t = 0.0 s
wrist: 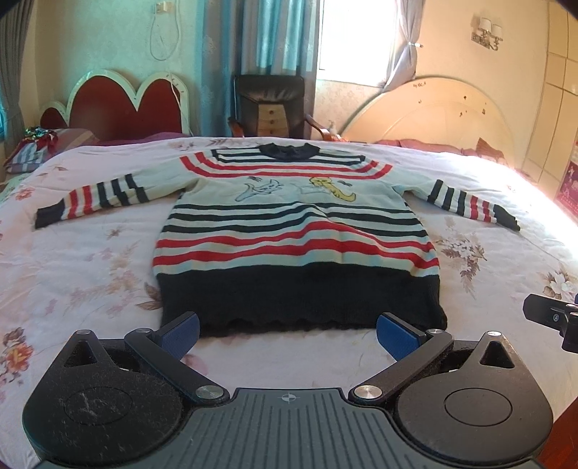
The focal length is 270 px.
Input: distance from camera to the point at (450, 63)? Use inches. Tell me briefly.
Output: Around 57.2 inches.
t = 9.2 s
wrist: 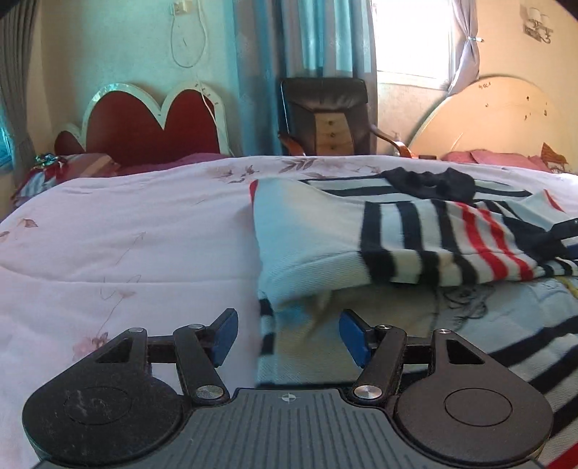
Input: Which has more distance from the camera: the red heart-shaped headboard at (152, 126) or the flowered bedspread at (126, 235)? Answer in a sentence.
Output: The farther one is the red heart-shaped headboard.
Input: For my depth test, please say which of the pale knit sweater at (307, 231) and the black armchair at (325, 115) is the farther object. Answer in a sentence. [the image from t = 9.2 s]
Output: That's the black armchair.
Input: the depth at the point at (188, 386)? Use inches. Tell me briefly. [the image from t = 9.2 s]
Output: Roughly 2.5 inches from the viewpoint.
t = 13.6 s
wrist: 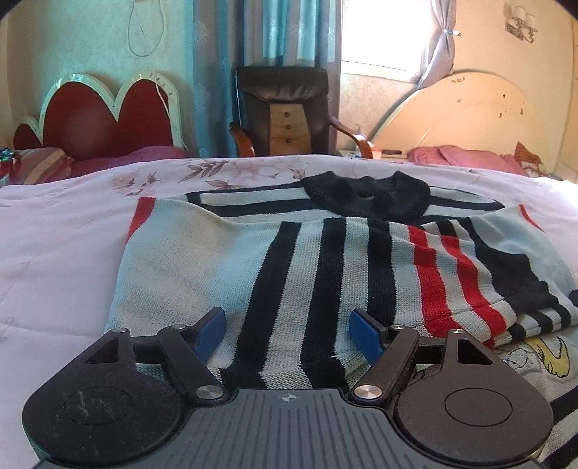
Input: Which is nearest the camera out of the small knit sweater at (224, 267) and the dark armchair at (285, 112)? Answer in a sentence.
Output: The small knit sweater sits closer.
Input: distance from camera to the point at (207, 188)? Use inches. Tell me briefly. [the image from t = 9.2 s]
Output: Around 14.1 inches.
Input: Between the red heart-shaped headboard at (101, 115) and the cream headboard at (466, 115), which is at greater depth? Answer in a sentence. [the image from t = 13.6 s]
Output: The cream headboard is farther.
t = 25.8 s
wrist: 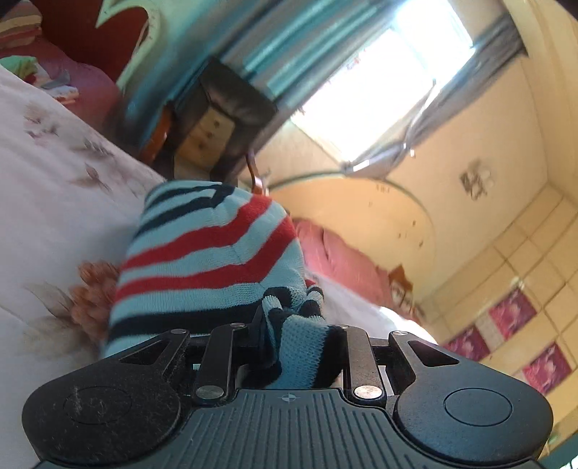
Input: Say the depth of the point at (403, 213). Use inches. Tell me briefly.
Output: Approximately 75.8 inches.
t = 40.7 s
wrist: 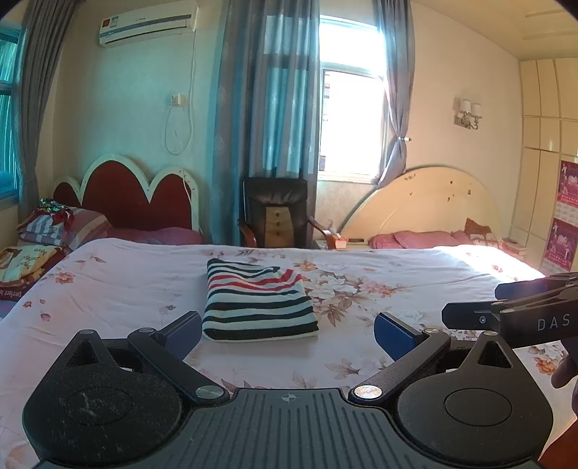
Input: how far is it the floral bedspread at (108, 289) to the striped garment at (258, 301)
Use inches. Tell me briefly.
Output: Around 17.3 inches, point to point.
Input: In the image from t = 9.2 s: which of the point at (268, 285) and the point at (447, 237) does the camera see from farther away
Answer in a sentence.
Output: It's the point at (447, 237).
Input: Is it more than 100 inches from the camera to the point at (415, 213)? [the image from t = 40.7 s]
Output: nope
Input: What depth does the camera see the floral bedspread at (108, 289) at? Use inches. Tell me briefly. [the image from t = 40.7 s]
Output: Maybe 24.4 inches.
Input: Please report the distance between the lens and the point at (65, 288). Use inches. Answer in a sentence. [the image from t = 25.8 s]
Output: I'd estimate 7.1 inches.
